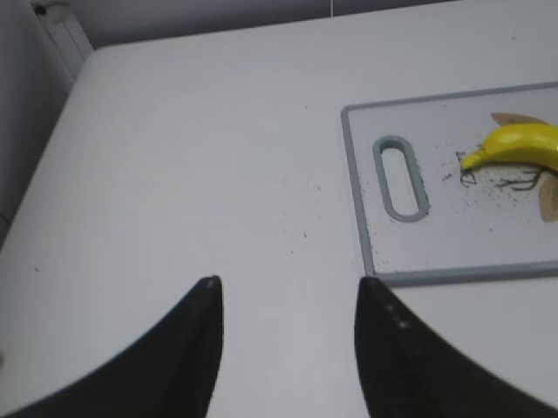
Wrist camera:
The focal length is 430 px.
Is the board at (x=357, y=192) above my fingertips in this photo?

Yes.

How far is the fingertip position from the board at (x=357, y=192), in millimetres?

The board at (x=357, y=192) is located 317 millimetres from the end effector's fingertips.

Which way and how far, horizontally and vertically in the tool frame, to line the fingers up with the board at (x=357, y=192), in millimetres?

To line the gripper up with the board at (x=357, y=192) in its own frame, it should move 72 millimetres to the right and 74 millimetres down.

